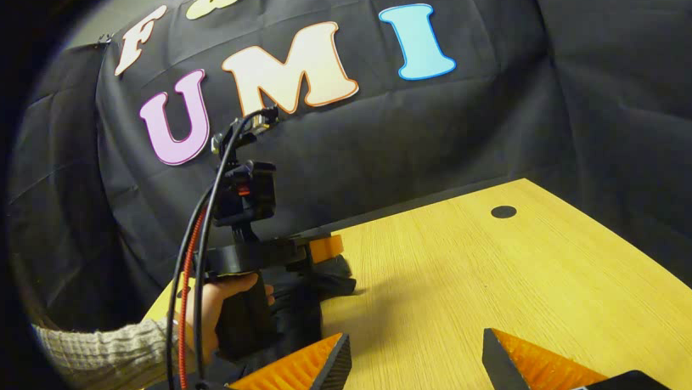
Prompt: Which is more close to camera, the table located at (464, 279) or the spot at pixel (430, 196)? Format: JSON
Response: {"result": "table located at (464, 279)"}

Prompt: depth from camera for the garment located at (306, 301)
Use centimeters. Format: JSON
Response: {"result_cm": 41.8}

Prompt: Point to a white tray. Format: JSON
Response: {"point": null}

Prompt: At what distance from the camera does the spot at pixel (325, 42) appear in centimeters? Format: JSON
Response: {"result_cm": 71.3}

